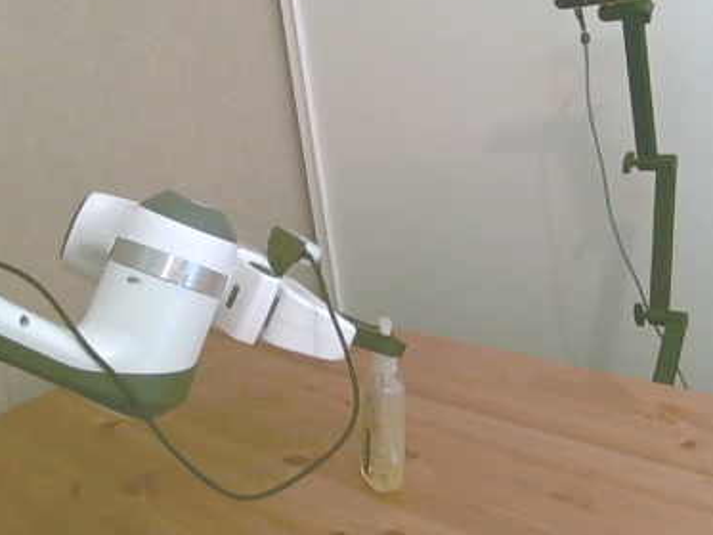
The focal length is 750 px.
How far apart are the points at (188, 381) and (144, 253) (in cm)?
10.9
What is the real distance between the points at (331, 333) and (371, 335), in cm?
11.2
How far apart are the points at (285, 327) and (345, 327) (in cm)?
5.3
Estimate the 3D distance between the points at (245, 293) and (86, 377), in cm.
16.1
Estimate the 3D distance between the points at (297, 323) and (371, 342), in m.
0.137
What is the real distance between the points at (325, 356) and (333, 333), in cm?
2.2
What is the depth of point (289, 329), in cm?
65.8
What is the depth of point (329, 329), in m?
0.666
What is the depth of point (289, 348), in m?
0.659
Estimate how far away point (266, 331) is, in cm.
66.4
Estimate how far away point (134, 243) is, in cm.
58.3
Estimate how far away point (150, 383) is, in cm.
56.8
